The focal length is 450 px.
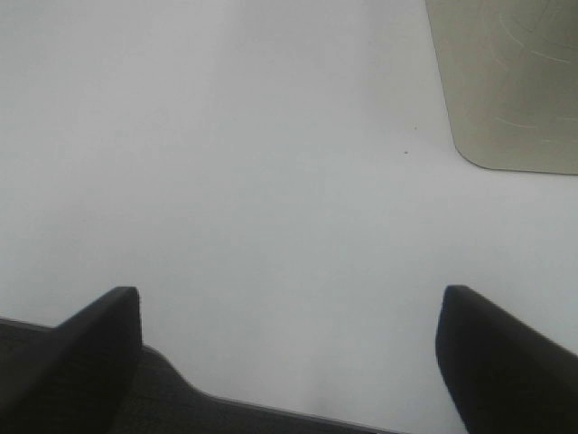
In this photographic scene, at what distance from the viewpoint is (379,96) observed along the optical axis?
46.3 centimetres

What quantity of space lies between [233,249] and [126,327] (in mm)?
256

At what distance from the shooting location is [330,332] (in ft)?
1.090

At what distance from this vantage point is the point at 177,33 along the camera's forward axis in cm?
50.0

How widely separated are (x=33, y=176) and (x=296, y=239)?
9.16 inches

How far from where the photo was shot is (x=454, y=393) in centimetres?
11.2

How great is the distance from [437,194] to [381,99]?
12.1cm

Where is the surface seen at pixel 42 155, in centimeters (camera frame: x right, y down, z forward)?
(-21.9, -4.0, 40.5)

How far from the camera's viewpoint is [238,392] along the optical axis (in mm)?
309

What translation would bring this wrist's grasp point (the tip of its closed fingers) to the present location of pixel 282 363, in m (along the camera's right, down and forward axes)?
(-0.005, 0.082, 0.199)

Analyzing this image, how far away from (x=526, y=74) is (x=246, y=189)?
0.232 meters

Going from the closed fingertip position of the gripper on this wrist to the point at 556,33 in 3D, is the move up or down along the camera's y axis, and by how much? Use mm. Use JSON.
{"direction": "up", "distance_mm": 139}

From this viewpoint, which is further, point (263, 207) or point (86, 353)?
point (263, 207)

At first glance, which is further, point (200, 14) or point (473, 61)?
point (200, 14)

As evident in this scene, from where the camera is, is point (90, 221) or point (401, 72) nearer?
point (90, 221)

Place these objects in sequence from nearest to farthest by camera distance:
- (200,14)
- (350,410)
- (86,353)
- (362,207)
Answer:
(86,353), (350,410), (362,207), (200,14)

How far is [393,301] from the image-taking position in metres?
0.347

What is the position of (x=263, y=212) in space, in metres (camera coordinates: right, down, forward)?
(-0.022, 0.009, 0.384)

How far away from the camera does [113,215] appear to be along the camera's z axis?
37.6cm

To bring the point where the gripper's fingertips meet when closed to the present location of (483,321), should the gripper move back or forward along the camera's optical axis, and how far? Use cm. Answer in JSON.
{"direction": "back", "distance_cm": 2.3}

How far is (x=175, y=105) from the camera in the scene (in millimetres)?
444

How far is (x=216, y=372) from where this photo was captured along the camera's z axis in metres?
0.315

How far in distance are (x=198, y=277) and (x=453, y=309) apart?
0.266 metres

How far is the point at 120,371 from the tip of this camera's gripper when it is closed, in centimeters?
4.3

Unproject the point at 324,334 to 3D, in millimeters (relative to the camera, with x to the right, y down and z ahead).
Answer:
(26, 97, 331)

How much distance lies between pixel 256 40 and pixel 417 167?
230mm

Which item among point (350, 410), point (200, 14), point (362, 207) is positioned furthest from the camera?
point (200, 14)
